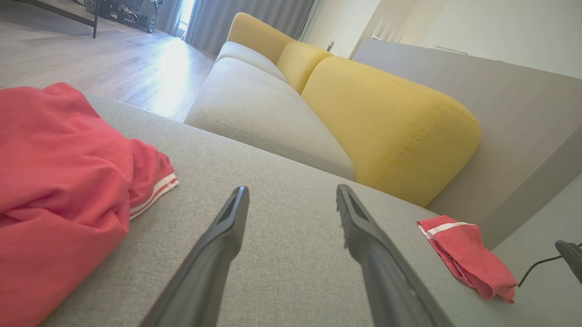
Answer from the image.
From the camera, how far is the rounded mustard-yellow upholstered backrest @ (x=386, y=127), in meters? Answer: 0.77 m
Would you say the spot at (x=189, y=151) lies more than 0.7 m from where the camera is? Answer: no
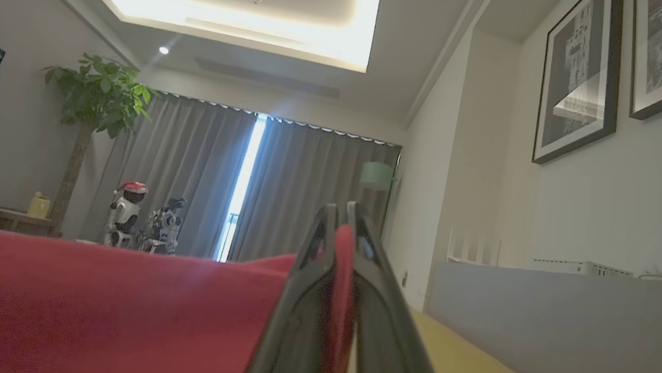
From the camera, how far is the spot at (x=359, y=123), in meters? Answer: 3.88 m
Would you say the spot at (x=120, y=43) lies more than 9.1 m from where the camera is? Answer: no
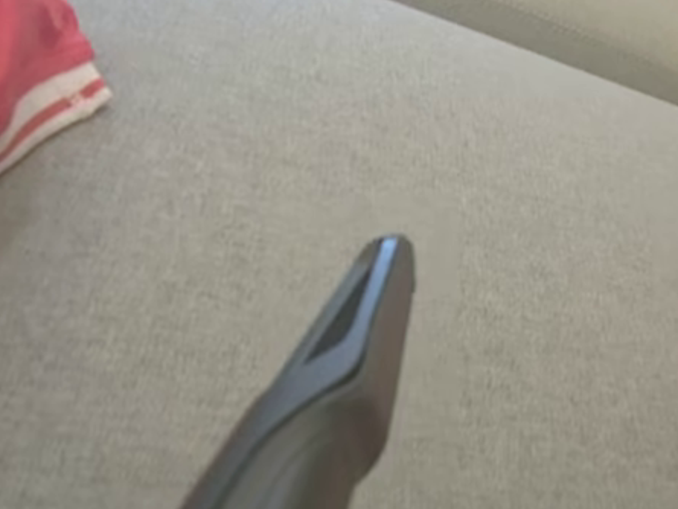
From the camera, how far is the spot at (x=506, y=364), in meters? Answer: 0.24 m
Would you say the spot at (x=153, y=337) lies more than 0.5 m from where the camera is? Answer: no
